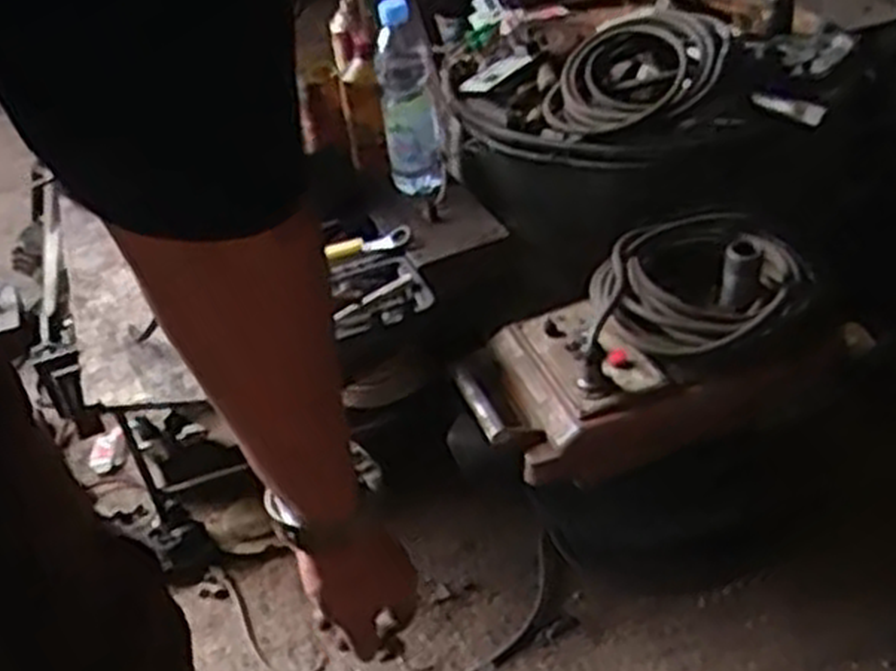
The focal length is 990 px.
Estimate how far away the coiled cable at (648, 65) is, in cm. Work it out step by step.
Endpoints: (542, 102), (730, 46)
Actual size ≈ 25.6 cm
Apparent size = √((730 − 542)² + (102 − 46)²) = 196 px
Distance from the camera = focal length × actual size / apparent size = 990 × 25.6 / 196 = 129.3 cm
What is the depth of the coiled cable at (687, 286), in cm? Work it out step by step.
Endpoints: (583, 344), (817, 284)
Actual size ≈ 28.2 cm
Apparent size = √((817 − 583)² + (344 − 284)²) = 242 px
Distance from the camera = focal length × actual size / apparent size = 990 × 28.2 / 242 = 115.4 cm
